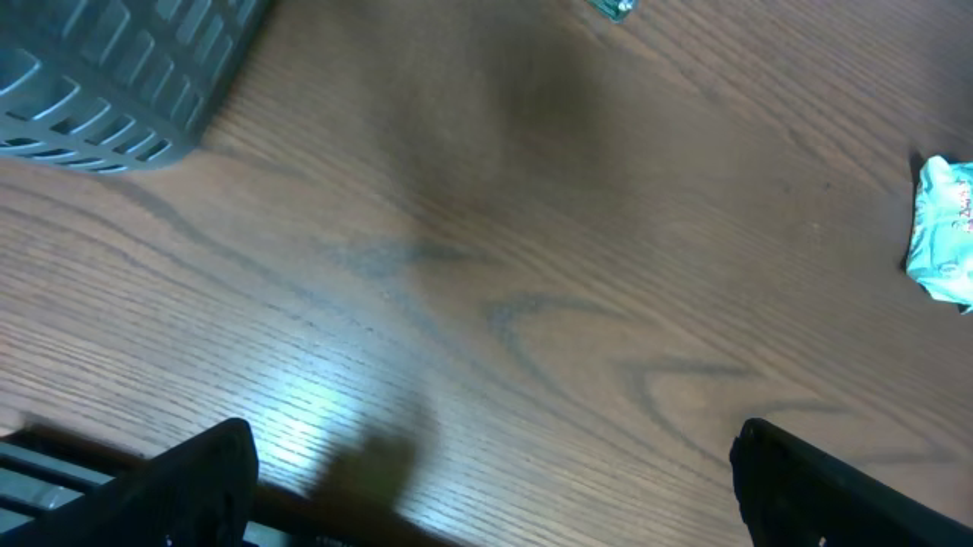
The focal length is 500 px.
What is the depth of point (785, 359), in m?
0.390
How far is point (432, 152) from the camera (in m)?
0.338
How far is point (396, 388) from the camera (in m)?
0.327
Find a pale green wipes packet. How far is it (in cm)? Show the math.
Position in the image: (940, 248)
Endpoints: (939, 157), (939, 300)
Apparent span = 300 - 157 = 143 px
Physical span ~ 12.5 cm
Distance from the camera = focal length * physical span / apparent span = 500 * 12.5 / 143 = 43.7 cm
